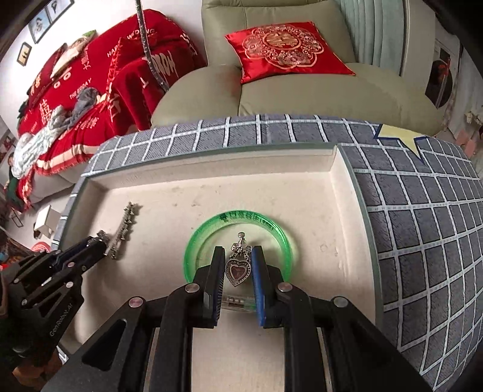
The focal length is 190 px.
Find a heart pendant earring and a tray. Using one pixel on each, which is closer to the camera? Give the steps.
Heart pendant earring: pixel (237, 268), depth ≈ 12.4 cm
Tray: pixel (301, 185), depth ≈ 15.7 cm
Depths: 12.4 < 15.7
Closer to the camera: heart pendant earring
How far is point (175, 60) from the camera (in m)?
0.73
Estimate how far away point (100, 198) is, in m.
0.20
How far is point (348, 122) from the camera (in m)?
0.20
